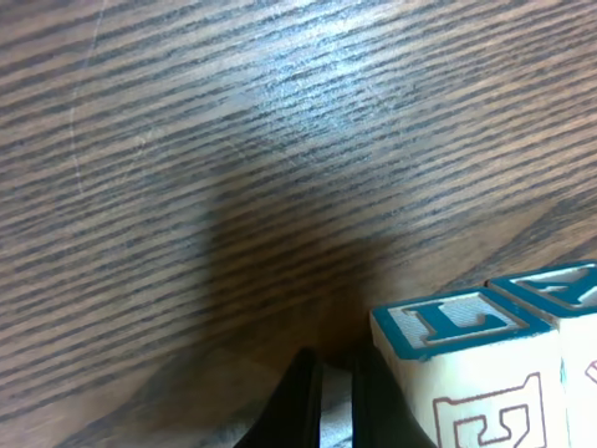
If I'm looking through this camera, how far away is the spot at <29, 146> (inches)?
3.6 inches
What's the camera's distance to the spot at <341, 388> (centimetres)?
9.9 centimetres
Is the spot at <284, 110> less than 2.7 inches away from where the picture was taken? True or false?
false
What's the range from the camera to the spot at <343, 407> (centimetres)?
10.0 centimetres
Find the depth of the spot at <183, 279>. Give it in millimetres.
96 millimetres
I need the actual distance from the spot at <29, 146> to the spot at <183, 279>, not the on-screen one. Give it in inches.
1.7 inches
